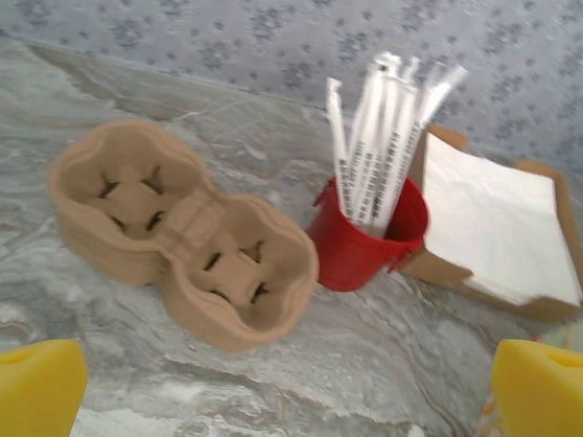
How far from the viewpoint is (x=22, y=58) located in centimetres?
50.4

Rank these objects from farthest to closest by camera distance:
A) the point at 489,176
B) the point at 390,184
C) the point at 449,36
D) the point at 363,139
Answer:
the point at 489,176, the point at 449,36, the point at 390,184, the point at 363,139

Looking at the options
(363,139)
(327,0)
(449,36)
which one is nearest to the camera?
(363,139)

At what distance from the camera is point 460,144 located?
0.575 meters

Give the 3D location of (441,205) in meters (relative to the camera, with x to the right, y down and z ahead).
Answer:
(0.184, -0.016, 0.507)

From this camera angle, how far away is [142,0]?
1.599 feet

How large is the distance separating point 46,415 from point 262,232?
0.267m

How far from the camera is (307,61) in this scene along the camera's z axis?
1.817ft

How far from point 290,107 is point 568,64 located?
0.375m

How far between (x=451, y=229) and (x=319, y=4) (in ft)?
1.025

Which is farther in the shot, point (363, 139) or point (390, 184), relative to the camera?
point (390, 184)

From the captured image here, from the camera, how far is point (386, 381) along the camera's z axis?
1.372 feet

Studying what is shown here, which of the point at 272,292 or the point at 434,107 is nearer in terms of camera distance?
the point at 272,292

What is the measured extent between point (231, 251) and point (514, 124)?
51.9cm

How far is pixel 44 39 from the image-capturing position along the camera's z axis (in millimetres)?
536

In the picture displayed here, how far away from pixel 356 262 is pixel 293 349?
0.350ft

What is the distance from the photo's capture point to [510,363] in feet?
0.289

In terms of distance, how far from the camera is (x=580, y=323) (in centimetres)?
38.7

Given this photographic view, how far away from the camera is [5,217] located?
397 millimetres

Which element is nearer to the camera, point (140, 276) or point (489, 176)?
point (140, 276)

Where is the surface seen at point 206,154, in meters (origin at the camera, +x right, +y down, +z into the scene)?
(-0.105, -0.080, 0.504)

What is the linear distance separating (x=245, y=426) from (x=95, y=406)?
12.7cm

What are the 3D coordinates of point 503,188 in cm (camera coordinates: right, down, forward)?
(28.6, -4.0, 55.7)
